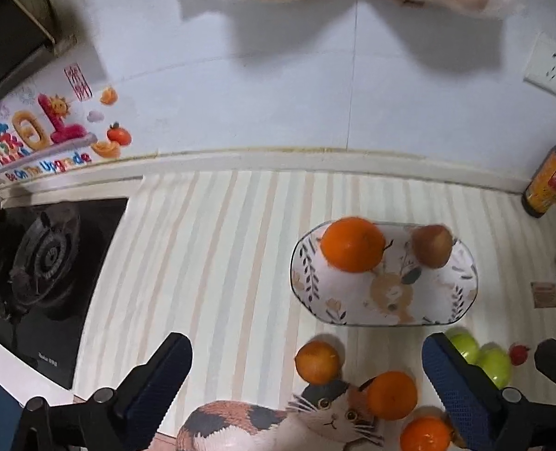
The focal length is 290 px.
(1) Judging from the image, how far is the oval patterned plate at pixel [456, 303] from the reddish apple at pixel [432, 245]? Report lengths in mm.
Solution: About 94 mm
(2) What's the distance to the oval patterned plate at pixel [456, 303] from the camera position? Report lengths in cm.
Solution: About 32.9 cm
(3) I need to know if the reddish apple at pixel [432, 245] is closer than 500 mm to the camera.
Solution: Yes
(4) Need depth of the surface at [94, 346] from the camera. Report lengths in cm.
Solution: About 37.1 cm
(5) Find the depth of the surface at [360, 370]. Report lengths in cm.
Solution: About 31.6 cm
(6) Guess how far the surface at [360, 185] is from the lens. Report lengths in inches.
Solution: About 19.0 in
